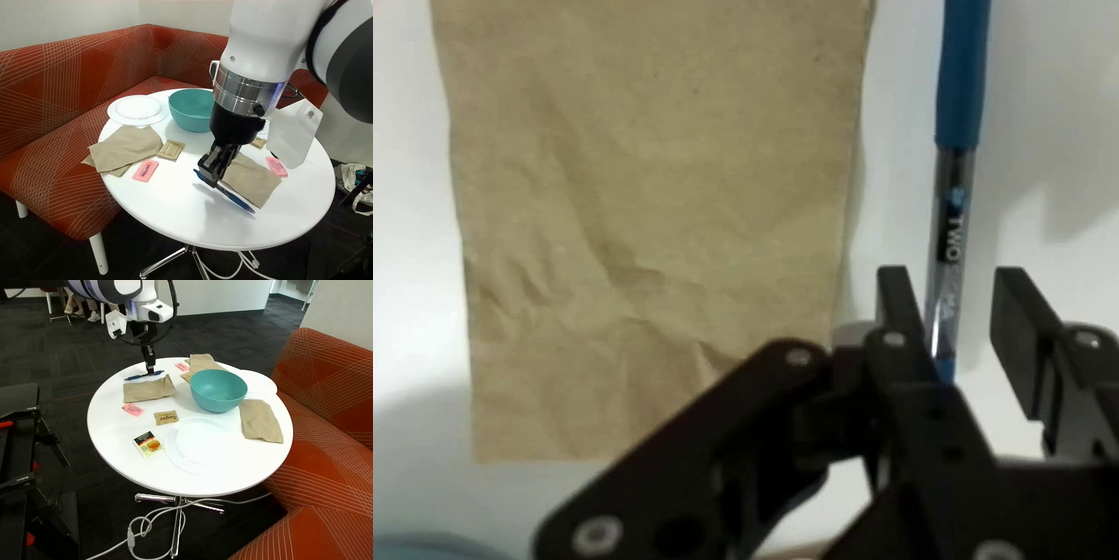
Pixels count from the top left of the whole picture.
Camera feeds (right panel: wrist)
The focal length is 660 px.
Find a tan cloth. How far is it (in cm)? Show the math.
Location: (654, 138)
Endpoints: (454, 187), (851, 187)
Size in the image = 851 - 454 = 397 px
True size ~ 10.5 cm
Distance from the camera = focal length * true size / size in the image = 660 * 10.5 / 397 = 17.5 cm
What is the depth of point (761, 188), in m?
0.18
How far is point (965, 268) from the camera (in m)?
0.20
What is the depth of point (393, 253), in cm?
18.9
